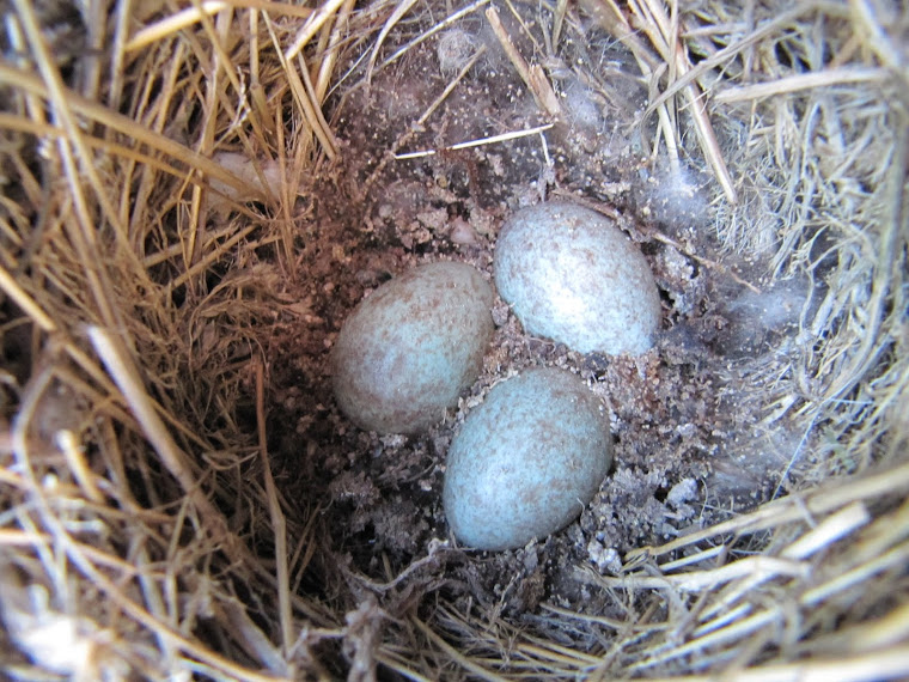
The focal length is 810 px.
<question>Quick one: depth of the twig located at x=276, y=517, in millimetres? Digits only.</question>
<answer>111</answer>
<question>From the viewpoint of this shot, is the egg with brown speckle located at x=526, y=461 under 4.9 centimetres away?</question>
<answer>no</answer>
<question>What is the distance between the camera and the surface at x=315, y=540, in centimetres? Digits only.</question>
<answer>12.3</answer>
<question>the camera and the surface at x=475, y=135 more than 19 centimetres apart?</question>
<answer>no</answer>
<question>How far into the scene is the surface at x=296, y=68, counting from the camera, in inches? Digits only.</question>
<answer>4.9</answer>
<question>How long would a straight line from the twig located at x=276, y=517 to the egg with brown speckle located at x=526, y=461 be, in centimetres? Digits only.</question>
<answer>3.6</answer>
